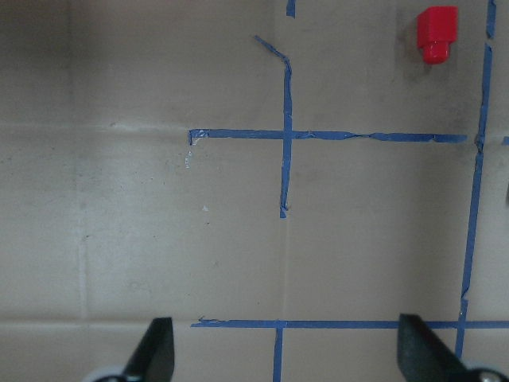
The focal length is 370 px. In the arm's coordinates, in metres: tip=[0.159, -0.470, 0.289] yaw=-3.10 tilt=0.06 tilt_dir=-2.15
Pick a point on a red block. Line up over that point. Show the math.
Red block: at (437, 33)
Where the gripper would land: (258, 222)
Offset right in the image: about 0.198 m
Offset up in the image: about 0.211 m
Image right, in the arm's axes = (cos(yaw), sin(yaw)) = (cos(-3.10), sin(-3.10)) = (-0.999, -0.042)
Image up, in the arm's axes = (-sin(yaw), cos(yaw)) = (0.042, -0.999)
Move = offset right * image right + offset up * image up = 0.198 * (-0.999, -0.042) + 0.211 * (0.042, -0.999) = (-0.189, -0.219) m
Goal = tip + move = (0.159, -0.470) + (-0.189, -0.219) = (-0.030, -0.689) m
Distance to move = sqrt((-0.189)^2 + (-0.219)^2) = 0.289 m
Already lined up (within 0.02 m)? 0.289 >= 0.02, so no
